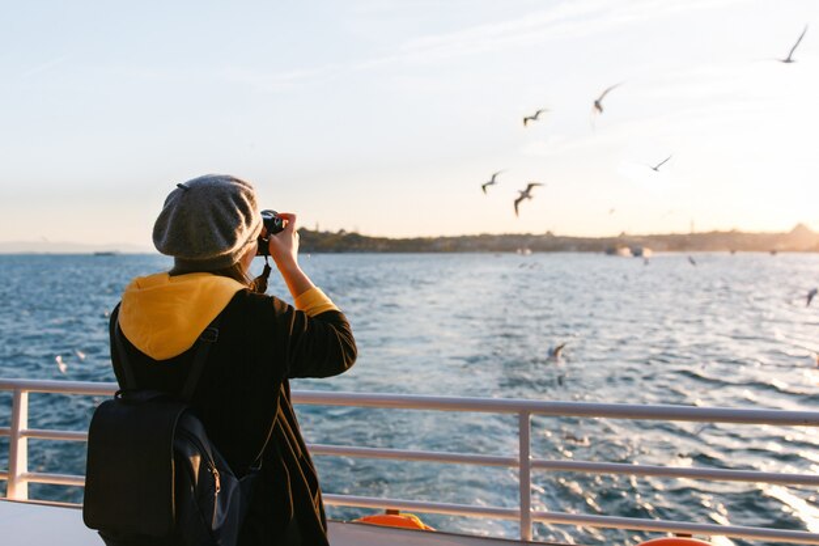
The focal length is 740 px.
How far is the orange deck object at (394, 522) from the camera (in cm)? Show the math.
Opposite edges: (354, 521), (432, 527)
Physical size ≈ 29.1 cm
Apparent size = sqrt((432 - 354)^2 + (527 - 521)^2) = 78 px
Depth = focal length * physical size / apparent size = 740 * 29.1 / 78 = 276.1 cm
